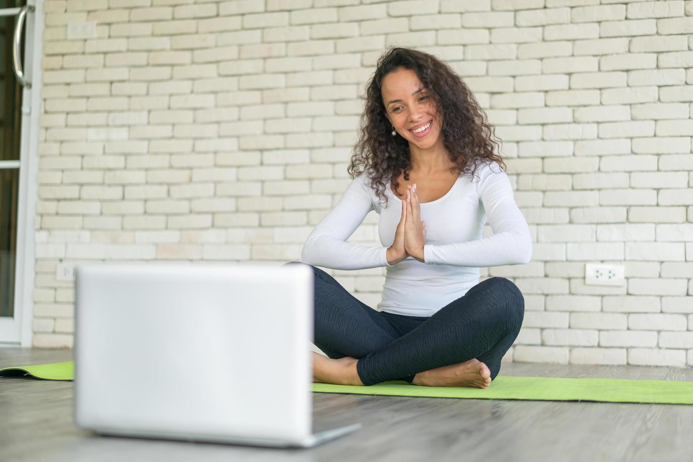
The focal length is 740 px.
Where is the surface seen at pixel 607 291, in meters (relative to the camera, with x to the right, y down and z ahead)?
(1.18, 0.27, 3.32)

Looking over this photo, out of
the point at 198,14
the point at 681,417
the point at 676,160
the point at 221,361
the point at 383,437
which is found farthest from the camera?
the point at 198,14

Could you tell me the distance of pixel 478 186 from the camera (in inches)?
94.2

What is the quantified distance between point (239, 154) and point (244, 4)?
788mm

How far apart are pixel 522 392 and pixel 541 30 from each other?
203cm

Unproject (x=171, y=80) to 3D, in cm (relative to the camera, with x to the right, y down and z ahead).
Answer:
(-93, -80, 394)

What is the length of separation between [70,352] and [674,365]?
9.46 ft

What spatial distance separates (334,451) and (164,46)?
3191 millimetres

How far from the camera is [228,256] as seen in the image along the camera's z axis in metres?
3.76

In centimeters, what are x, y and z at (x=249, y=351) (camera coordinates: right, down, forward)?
(-15, 18, 112)

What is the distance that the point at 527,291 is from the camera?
11.2 feet

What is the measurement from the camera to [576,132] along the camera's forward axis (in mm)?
3408

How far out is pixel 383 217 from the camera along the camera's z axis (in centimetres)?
250

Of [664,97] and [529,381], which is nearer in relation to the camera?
[529,381]

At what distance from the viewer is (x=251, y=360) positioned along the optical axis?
1118mm

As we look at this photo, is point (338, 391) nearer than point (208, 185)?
Yes

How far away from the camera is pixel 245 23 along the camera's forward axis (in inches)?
151

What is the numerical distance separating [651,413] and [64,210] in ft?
10.6

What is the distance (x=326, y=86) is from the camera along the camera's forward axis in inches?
146

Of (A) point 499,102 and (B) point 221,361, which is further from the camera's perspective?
(A) point 499,102

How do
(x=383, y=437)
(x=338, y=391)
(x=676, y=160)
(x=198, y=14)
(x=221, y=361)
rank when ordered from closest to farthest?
(x=221, y=361) < (x=383, y=437) < (x=338, y=391) < (x=676, y=160) < (x=198, y=14)

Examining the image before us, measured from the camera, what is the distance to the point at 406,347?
2041mm

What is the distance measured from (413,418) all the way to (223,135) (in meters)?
2.54
